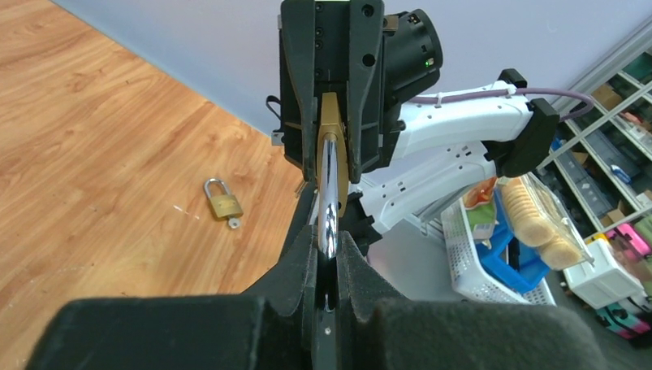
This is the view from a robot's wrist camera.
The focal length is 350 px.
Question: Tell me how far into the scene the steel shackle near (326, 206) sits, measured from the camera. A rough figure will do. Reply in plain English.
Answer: That's 0.13 m.

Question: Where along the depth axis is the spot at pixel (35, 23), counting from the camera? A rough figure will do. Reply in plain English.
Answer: Roughly 0.62 m.

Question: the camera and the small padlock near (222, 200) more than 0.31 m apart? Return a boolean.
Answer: true

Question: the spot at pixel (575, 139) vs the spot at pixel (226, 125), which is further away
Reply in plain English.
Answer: It's the spot at pixel (575, 139).

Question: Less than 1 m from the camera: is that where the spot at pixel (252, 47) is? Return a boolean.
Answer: true

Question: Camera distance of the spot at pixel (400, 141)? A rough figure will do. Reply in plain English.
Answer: 0.38 m or so.

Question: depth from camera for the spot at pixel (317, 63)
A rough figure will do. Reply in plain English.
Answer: It's roughly 0.22 m from the lens.

